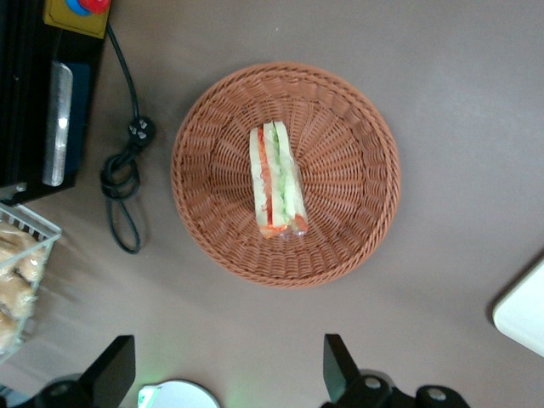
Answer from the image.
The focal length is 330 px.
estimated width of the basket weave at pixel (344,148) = 0.29 m.
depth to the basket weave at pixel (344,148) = 0.43 m.
